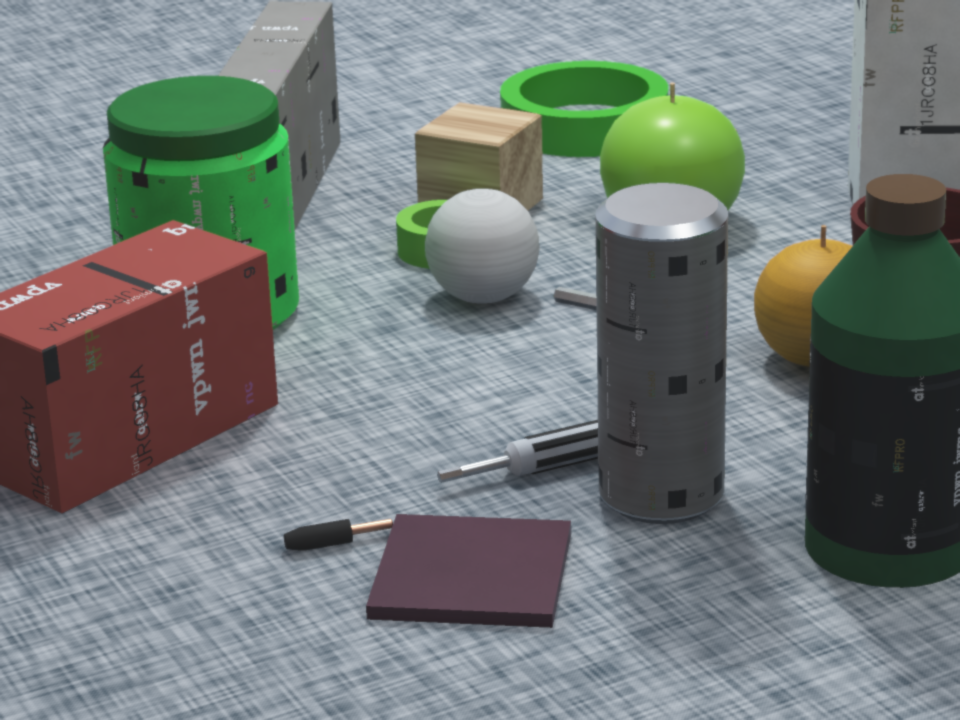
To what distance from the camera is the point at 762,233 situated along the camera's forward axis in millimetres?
1291

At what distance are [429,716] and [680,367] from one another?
183 millimetres

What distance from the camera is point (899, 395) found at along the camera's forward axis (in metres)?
0.931

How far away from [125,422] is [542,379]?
203mm

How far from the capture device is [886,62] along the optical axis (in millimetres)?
1251

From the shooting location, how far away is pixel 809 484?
980 millimetres

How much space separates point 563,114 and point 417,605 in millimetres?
503

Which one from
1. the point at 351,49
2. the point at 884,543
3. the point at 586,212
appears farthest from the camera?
the point at 351,49

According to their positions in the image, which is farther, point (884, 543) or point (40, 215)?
point (40, 215)

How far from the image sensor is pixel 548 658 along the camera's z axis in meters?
0.930

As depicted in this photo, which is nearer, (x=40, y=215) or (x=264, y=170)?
(x=264, y=170)

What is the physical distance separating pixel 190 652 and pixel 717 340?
24.4 centimetres

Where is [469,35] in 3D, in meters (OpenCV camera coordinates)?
(-0.007, -0.212, 1.602)

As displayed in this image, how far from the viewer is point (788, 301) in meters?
1.116

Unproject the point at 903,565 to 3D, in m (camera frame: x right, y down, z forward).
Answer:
(0.166, 0.081, 0.963)

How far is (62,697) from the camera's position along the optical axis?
0.916 m

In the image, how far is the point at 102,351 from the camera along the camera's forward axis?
103.4 cm

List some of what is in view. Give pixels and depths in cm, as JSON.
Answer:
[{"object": "tile", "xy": [471, 571], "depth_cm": 97.7}, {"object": "bottle", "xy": [887, 397], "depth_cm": 93.2}]
